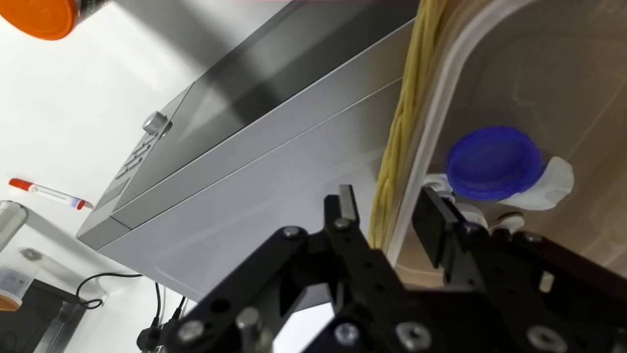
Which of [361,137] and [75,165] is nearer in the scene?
[361,137]

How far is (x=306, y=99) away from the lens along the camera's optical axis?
0.199m

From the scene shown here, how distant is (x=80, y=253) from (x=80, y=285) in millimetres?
144

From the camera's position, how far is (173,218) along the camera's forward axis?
29.4cm

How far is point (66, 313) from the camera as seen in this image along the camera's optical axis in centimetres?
103.9

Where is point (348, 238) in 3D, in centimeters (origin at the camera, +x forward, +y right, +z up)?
(11.9, 1.4, -2.2)

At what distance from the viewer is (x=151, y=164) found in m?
0.325

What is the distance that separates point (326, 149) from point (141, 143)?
0.306 metres

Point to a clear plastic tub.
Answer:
(443, 98)

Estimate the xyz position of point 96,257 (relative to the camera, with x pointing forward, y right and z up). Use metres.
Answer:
(0.875, -0.552, -0.212)

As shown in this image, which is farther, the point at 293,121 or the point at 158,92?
the point at 158,92

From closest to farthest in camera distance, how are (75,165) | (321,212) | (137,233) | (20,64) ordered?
1. (321,212)
2. (137,233)
3. (20,64)
4. (75,165)

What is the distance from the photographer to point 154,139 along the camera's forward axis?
1.288 ft

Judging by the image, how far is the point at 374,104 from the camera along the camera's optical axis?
197mm

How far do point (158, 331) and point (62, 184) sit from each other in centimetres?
36.0

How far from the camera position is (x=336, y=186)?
0.249m

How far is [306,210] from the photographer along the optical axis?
27.2 cm

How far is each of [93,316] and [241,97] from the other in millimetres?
1072
